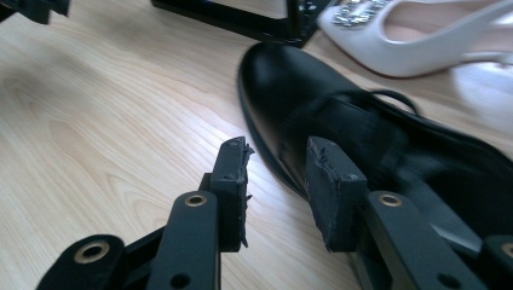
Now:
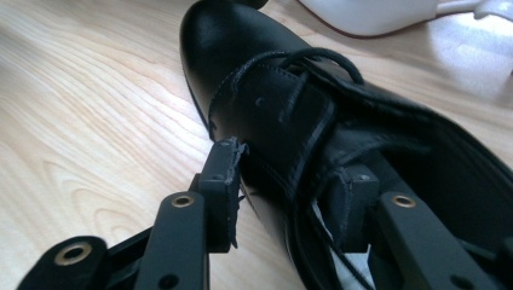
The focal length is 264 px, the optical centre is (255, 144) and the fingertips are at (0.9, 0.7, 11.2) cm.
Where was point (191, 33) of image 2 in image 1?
[251, 69]
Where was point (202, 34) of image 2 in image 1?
[262, 70]
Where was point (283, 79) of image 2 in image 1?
[355, 112]
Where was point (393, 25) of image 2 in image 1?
[423, 69]
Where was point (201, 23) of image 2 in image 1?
[258, 62]
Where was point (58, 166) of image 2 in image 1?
[120, 179]
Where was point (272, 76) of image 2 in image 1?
[345, 109]
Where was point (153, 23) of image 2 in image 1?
[205, 58]
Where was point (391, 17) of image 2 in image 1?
[422, 62]
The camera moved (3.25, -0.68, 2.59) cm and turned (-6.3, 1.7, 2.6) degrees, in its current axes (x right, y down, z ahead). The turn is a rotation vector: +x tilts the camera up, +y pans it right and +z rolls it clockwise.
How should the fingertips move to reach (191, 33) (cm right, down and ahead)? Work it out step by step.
Same point in image 1: (251, 69)
Lens distortion: small
Corrected for the turn = (251, 69) rotated by (6.3, -1.7, -2.6) degrees = (239, 37)
Shift in x = 239 - 191 = 48 px
Pixels from centre = 239 - 255 = -16 px
Depth = (focal length * move right - pixels from centre * move ahead) / shift = (264 * 3.25 - (-16) * 2.59) / 48 = (858 - (-41.44)) / 48 = 899.44 / 48 = 18.7 cm
Right of the camera ≈ -4.6 cm
Down from the camera ≈ -8.0 cm
Offset = (right, down, depth) - fingertips = (-4.6, -8.0, 18.7) - (0.9, 0.7, 11.2) = (-5.5, -8.7, 7.5) cm
Would the fingertips close on that exact spot? no
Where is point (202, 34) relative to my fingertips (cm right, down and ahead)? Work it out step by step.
Same point in image 1: (262, 70)
Lens distortion: small
Corrected for the turn = (262, 70) rotated by (6.3, -1.7, -2.6) degrees = (250, 38)
Shift in x = 250 - 202 = 48 px
Pixels from centre = 250 - 255 = -5 px
Depth = (focal length * move right - pixels from centre * move ahead) / shift = (264 * 3.25 - (-5) * 2.59) / 48 = (858 - (-12.95)) / 48 = 870.95 / 48 = 18.1 cm
Right of the camera = (x - centre x) * depth / focal length = (202 - 255) * 18.1 / 264 = -3.6 cm
Down from the camera = (y - centre y) * depth / focal length = (34 - 144) * 18.1 / 264 = -7.5 cm
Offset = (right, down, depth) - fingertips = (-3.6, -7.5, 18.1) - (0.9, 0.7, 11.2) = (-4.5, -8.2, 6.9) cm
Would the fingertips close on that exact spot? no
